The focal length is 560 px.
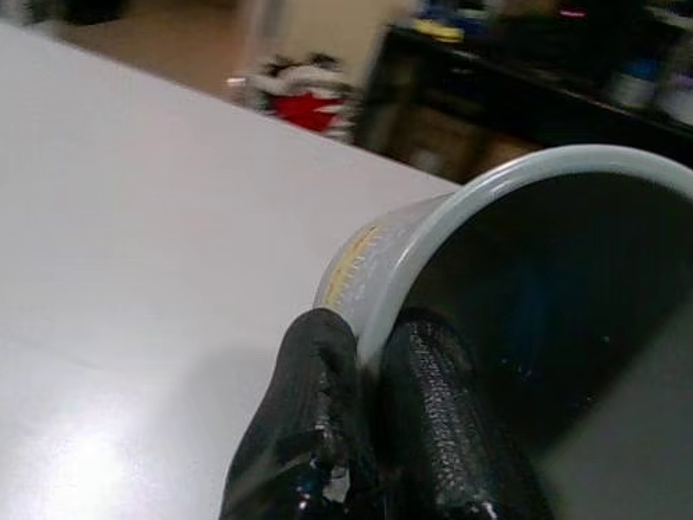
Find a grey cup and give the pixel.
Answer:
[571, 366]

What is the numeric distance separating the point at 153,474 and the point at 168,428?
2.6cm

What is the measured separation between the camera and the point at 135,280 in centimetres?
34.0

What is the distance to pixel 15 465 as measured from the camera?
218 millimetres

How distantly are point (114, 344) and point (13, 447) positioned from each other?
2.98 inches

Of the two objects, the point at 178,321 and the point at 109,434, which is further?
the point at 178,321

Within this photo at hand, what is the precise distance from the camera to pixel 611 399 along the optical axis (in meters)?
0.13

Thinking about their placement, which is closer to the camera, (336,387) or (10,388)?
(336,387)

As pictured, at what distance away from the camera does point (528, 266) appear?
155 mm

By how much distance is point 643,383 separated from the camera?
124 millimetres

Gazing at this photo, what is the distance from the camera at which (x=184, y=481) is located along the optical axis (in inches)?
9.31

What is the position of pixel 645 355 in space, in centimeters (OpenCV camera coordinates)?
(6.5, 2.1, 12.5)

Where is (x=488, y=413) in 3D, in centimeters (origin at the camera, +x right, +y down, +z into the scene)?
(1.7, 1.8, 6.7)

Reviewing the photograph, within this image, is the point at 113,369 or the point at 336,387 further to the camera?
the point at 113,369

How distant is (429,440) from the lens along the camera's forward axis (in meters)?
0.06

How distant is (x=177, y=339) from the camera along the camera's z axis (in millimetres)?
309

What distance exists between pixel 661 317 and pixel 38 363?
0.858 feet

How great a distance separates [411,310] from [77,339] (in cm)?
25.1
